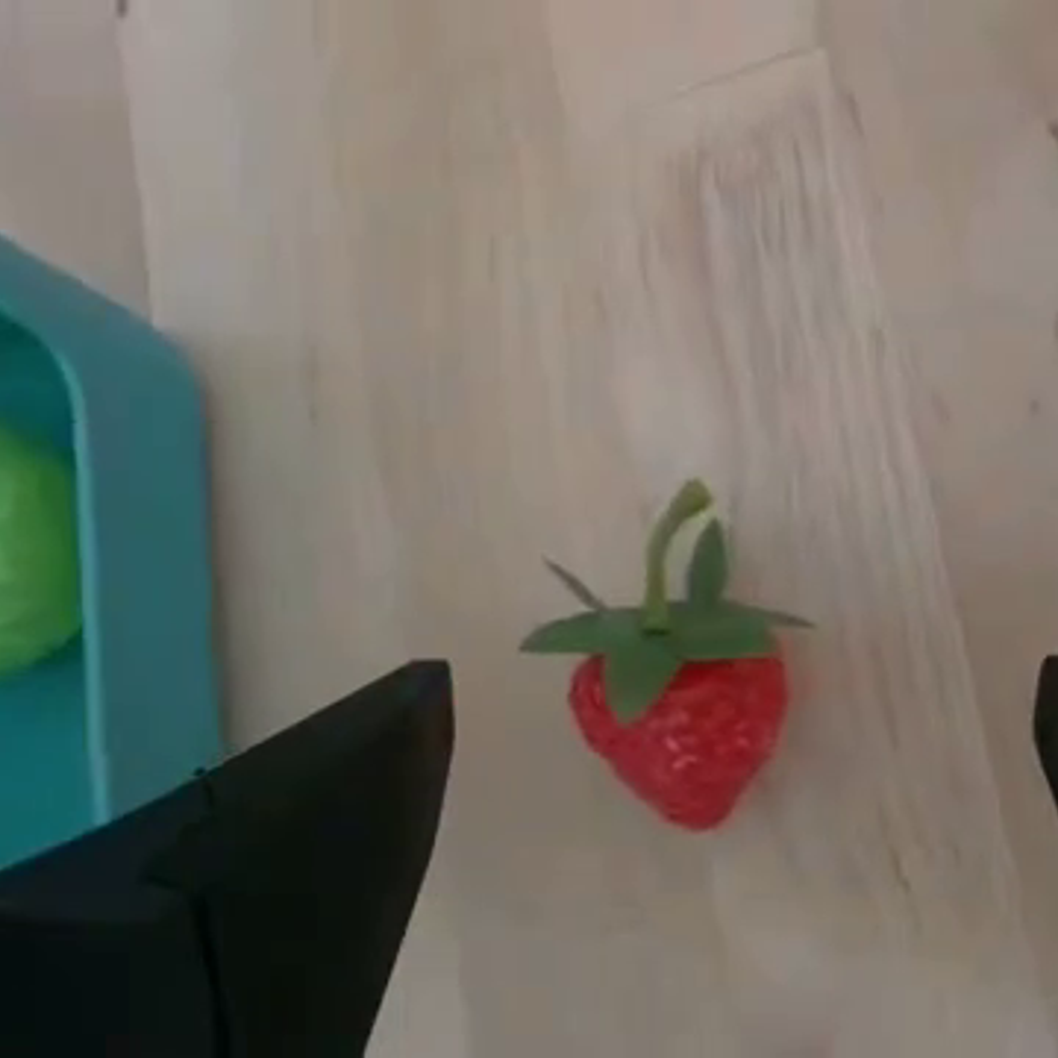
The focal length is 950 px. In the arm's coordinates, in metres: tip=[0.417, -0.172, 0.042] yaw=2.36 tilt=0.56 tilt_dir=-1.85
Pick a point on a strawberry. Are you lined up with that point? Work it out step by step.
Strawberry: pixel (683, 706)
Spot straight below the gripper: (781, 685)
Error right in the image ≈ -0.013 m
Error up in the image ≈ -0.003 m
Image right, in the arm's axes = (cos(yaw), sin(yaw)) = (cos(2.36), sin(2.36)) = (-0.710, 0.704)
Image up, in the arm's axes = (-sin(yaw), cos(yaw)) = (-0.704, -0.710)
Move = error right × image right + error up × image up = -0.013 × (-0.710, 0.704) + (-0.003) × (-0.704, -0.710) = (0.011, -0.007) m
Goal = tip + move = (0.417, -0.172) + (0.011, -0.007) = (0.428, -0.179) m
Distance to move = √(0.011² + (-0.007)²) = 0.013 m
Lined up (within 0.02 m)? 0.013 < 0.02, so yes
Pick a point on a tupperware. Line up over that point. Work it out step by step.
Tupperware: pixel (148, 559)
Spot straight below the gripper: (781, 685)
Error right in the image ≈ -0.104 m
Error up in the image ≈ 0.019 m
Image right, in the arm's axes = (cos(yaw), sin(yaw)) = (cos(2.36), sin(2.36)) = (-0.710, 0.704)
Image up, in the arm's axes = (-sin(yaw), cos(yaw)) = (-0.704, -0.710)
Move = error right × image right + error up × image up = -0.104 × (-0.710, 0.704) + 0.019 × (-0.704, -0.710) = (0.060, -0.087) m
Goal = tip + move = (0.417, -0.172) + (0.060, -0.087) = (0.477, -0.259) m
Distance to move = √(0.060² + (-0.087)²) = 0.106 m
Lined up to begin with (within 0.02 m)? 0.106 ≥ 0.02, so no
